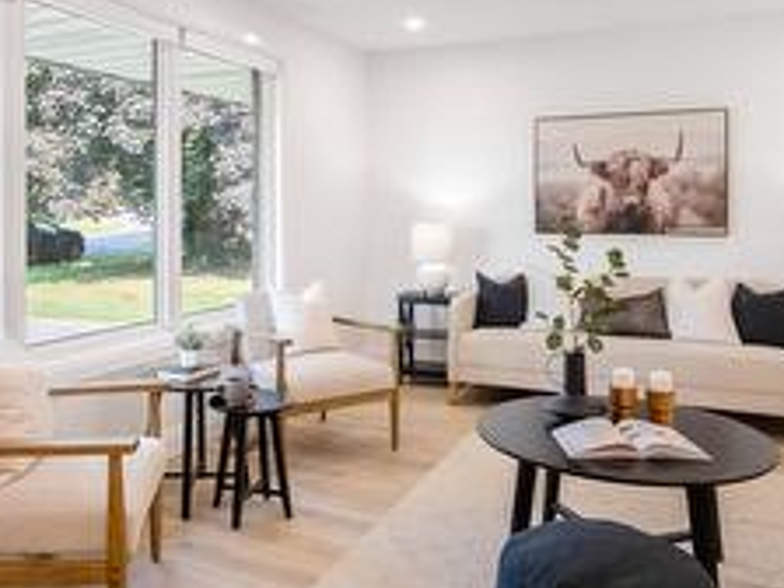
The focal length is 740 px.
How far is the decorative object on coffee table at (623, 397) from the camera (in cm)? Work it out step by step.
Edge pixels: (622, 367), (622, 420)
Physical span: about 19.2 cm
Span in the image = 420 - 367 = 53 px
Depth = focal length * physical span / span in the image = 740 * 19.2 / 53 = 268.1 cm
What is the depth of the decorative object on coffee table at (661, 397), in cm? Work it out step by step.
Edge pixels: (660, 369), (660, 424)
Physical span: about 19.5 cm
Span in the image = 424 - 369 = 55 px
Depth = focal length * physical span / span in the image = 740 * 19.5 / 55 = 262.4 cm
